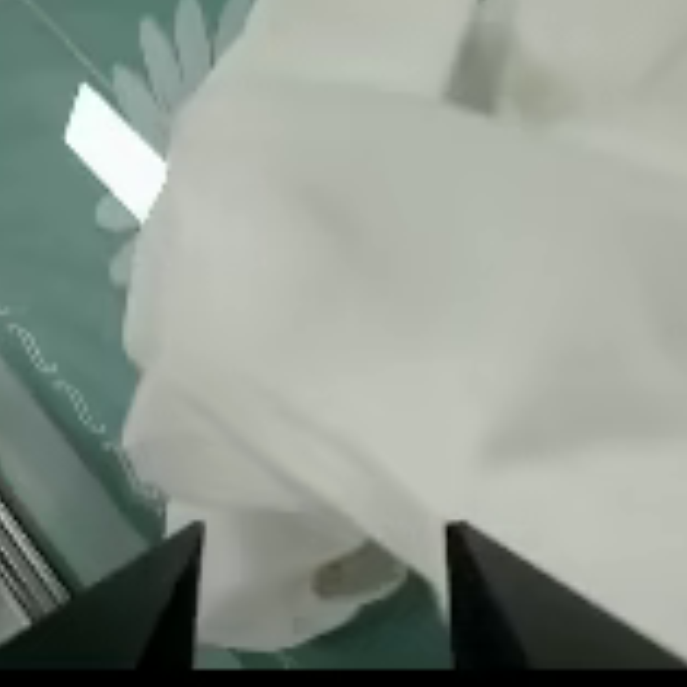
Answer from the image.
| camera-to-surface at (190, 575) distance | 17.2 cm |
| the surface at (107, 597) camera range | 15.2 cm |
| the surface at (89, 159) depth from viewpoint | 37.5 cm |
| the surface at (120, 627) distance from viewpoint | 14.0 cm |
| depth of the surface at (146, 2) | 34.1 cm |
| range to the surface at (111, 76) | 35.9 cm |
| estimated depth of the surface at (133, 212) | 36.6 cm |
